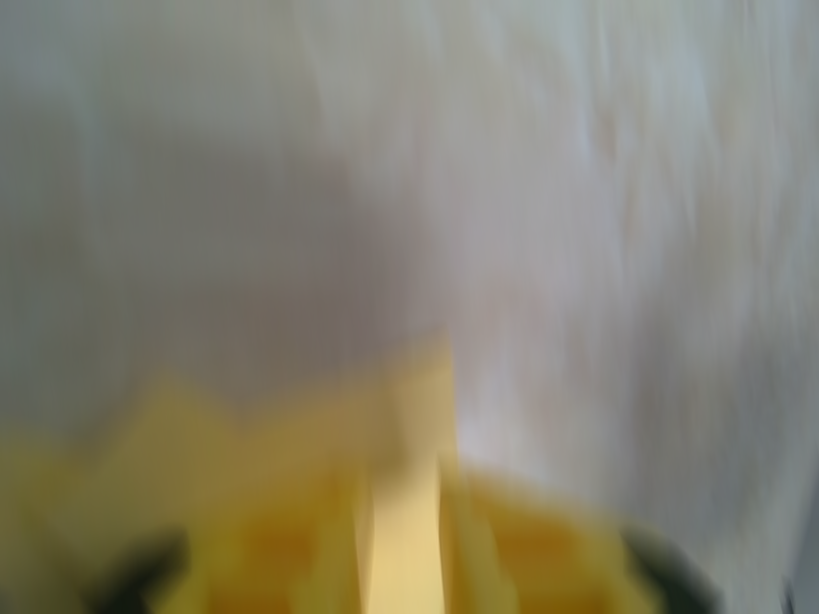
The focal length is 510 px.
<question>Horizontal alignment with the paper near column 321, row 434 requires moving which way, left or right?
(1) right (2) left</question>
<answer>2</answer>
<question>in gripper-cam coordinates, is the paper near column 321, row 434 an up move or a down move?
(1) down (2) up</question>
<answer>2</answer>
